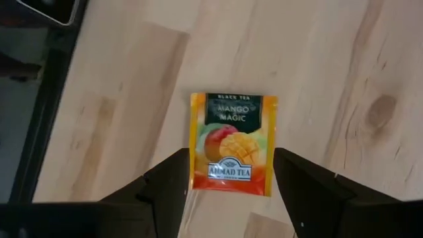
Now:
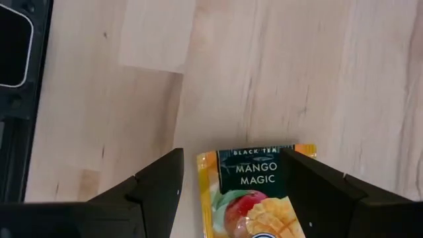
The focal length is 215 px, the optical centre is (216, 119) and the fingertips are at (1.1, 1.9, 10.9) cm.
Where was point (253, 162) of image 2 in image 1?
[231, 104]
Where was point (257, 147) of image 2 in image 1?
[236, 94]
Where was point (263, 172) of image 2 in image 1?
[237, 113]
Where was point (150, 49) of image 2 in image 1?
[167, 13]
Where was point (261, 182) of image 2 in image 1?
[235, 119]
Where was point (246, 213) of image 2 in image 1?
[221, 140]
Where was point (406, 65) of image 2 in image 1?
[352, 49]
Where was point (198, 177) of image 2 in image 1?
[190, 110]
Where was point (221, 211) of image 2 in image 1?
[203, 138]
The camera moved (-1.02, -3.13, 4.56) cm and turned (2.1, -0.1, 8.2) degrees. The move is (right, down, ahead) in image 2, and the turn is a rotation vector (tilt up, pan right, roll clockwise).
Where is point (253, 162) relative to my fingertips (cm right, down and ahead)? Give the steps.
Same point in image 1: (231, 104)
Lens distortion: small
Corrected for the turn = (231, 104) rotated by (-2.1, 0.1, -8.2) degrees = (230, 110)
Shift in y = 110 - 162 = -52 px
Pixels from centre = 110 - 119 = -9 px
Depth = (focal length · move down - pixels from centre · move ahead) / shift = (215 · (-3.13) - (-9) · 4.56) / (-52) = (-672.95 - (-41.04)) / (-52) = -631.91 / (-52) = 12.2 cm
Right of the camera = (x - centre x) · depth / focal length = (253 - 216) · 12.2 / 215 = 2.1 cm
Down from the camera = (y - centre y) · depth / focal length = (162 - 119) · 12.2 / 215 = 2.4 cm
Offset = (right, down, depth) - fingertips = (2.1, 2.4, 12.2) - (1.1, 1.9, 10.9) = (1.0, 0.5, 1.3) cm
Is that point where the fingertips would close? maybe
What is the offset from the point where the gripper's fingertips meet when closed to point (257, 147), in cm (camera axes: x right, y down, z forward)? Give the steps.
Same point in image 1: (236, 94)
Lens distortion: small
Corrected for the turn = (236, 94) rotated by (-2.1, 0.1, -8.2) degrees = (233, 99)
Shift in y = 99 - 147 = -48 px
Pixels from centre = 99 - 119 = -20 px
Depth = (focal length · move down - pixels from centre · move ahead) / shift = (215 · (-3.13) - (-20) · 4.56) / (-48) = (-672.95 - (-91.2)) / (-48) = -581.75 / (-48) = 12.1 cm
Right of the camera = (x - centre x) · depth / focal length = (257 - 216) · 12.1 / 215 = 2.3 cm
Down from the camera = (y - centre y) · depth / focal length = (147 - 119) · 12.1 / 215 = 1.6 cm
Offset = (right, down, depth) - fingertips = (2.3, 1.6, 12.1) - (1.1, 1.9, 10.9) = (1.2, -0.3, 1.2) cm
Is that point where the fingertips would close? maybe
